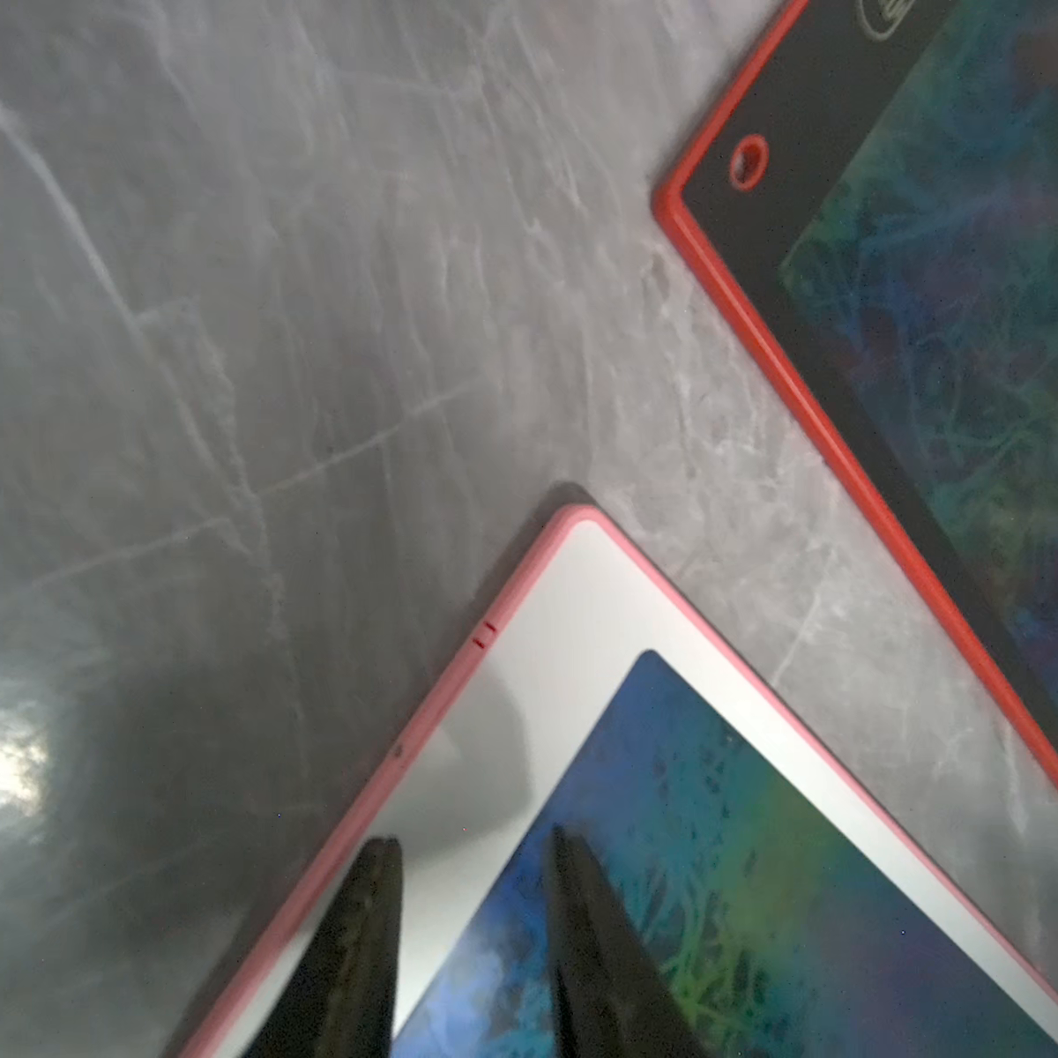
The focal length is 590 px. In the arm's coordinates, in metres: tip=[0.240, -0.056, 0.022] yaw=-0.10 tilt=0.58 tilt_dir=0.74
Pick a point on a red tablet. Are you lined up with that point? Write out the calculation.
Red tablet: pixel (913, 207)
Going straight down, the gripper lands at: (468, 824)
Gap right in the picture ≈ 0.109 m
Gap up in the picture ≈ 0.117 m
Picture right, in the arm's axes = (cos(yaw), sin(yaw)) = (cos(-0.10), sin(-0.10)) = (0.995, -0.100)
Picture up, in the arm's axes = (-sin(yaw), cos(yaw)) = (0.100, 0.995)
Move = gap right * picture right + gap up * picture up = 0.109 * (0.995, -0.100) + 0.117 * (0.100, 0.995) = (0.120, 0.106) m
New position = tip + move = (0.240, -0.056) + (0.120, 0.106) = (0.360, 0.050) m
Length of the move = sqrt(0.120^2 + 0.106^2) = 0.160 m
Lined up (within 0.02 m)? 0.160 >= 0.02, so no
